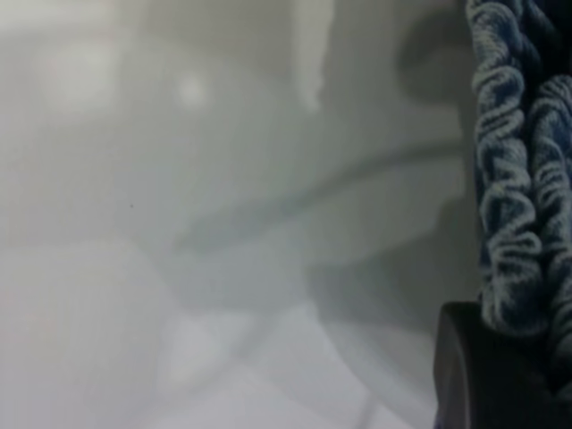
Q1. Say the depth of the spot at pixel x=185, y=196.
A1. 152 mm

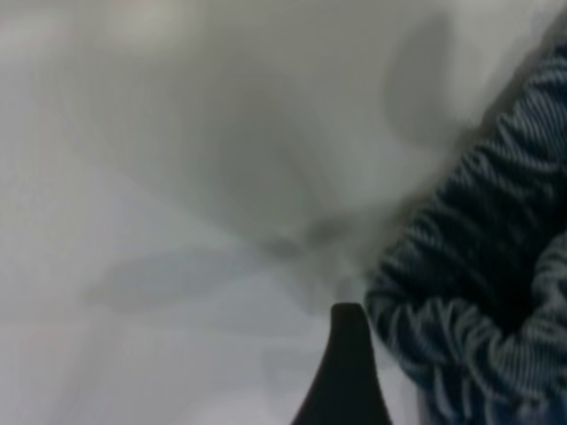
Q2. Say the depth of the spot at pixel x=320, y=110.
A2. 123 mm

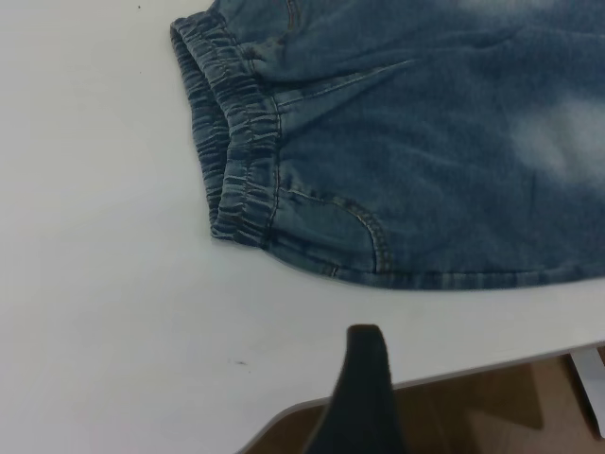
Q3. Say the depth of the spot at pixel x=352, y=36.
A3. 504 mm

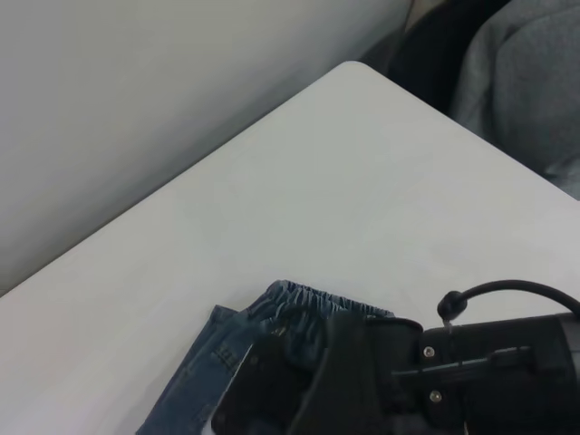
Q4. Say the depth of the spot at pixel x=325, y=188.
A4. 695 mm

